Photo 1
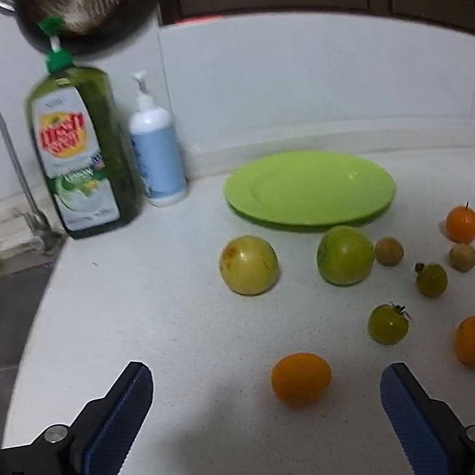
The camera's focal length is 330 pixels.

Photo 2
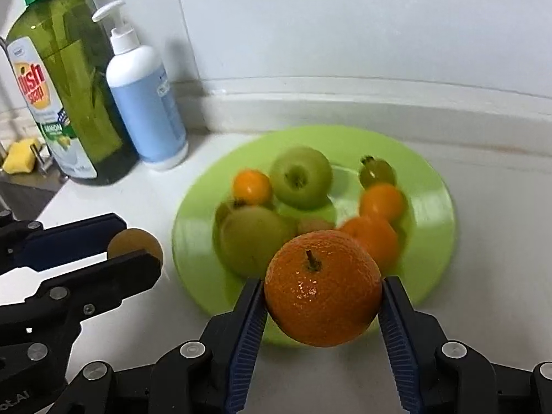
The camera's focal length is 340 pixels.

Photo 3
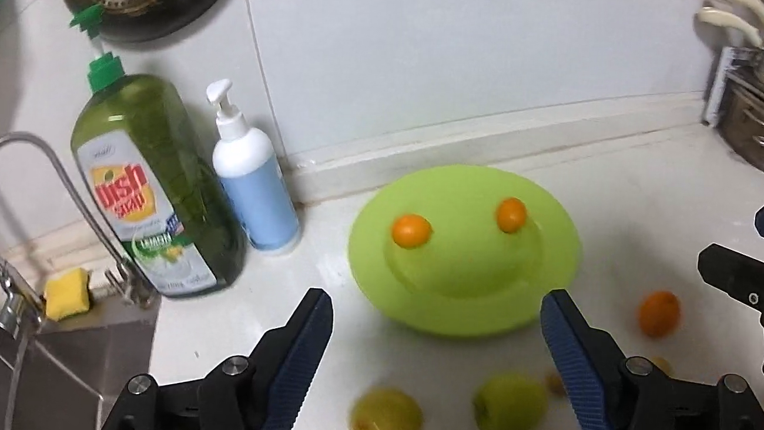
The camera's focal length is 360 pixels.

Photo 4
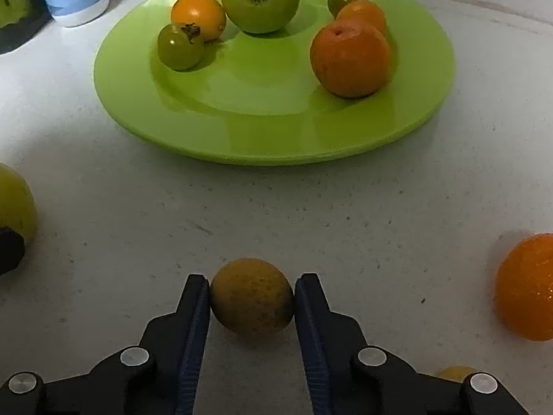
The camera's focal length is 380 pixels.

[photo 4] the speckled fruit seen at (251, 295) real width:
3 centimeters
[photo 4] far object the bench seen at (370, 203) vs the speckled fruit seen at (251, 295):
the bench
